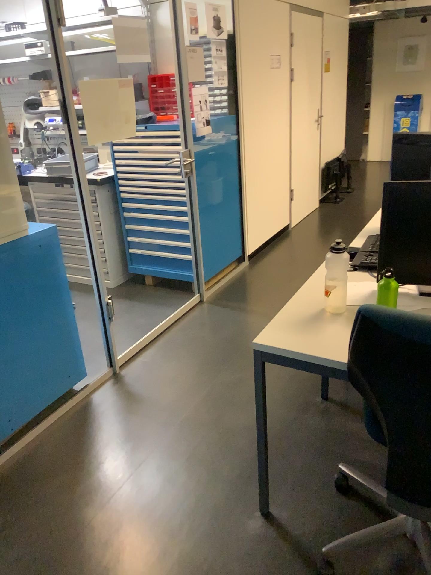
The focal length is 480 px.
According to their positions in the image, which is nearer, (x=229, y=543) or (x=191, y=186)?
(x=229, y=543)

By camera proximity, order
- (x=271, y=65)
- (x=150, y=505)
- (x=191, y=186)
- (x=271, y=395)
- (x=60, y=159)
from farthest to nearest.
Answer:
(x=271, y=65) → (x=60, y=159) → (x=191, y=186) → (x=271, y=395) → (x=150, y=505)

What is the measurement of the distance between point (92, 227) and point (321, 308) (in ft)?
8.25

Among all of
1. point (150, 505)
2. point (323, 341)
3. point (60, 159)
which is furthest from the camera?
point (60, 159)

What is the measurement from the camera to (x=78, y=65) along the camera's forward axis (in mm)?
3746

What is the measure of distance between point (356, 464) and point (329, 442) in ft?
0.60

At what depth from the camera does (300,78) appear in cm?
490

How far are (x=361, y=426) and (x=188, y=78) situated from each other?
230cm

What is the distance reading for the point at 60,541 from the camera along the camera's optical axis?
1.72 metres

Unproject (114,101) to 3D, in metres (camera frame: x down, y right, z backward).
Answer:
(-0.93, -0.52, -2.46)

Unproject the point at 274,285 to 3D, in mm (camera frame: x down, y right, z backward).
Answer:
(32, 466, -3736)

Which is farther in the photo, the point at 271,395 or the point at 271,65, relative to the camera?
the point at 271,65

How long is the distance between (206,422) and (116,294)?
1756 mm

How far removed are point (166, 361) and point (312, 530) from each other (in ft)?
4.45

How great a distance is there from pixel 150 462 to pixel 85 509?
324 millimetres

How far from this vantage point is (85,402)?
8.14 ft

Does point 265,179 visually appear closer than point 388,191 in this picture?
No

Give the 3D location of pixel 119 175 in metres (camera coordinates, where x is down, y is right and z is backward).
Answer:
(-0.81, -0.73, -3.66)

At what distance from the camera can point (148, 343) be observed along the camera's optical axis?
9.88 feet

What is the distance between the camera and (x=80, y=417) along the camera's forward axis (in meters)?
2.36

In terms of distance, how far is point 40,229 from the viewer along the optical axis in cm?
223

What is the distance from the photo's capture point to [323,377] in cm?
225

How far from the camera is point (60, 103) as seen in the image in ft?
6.98
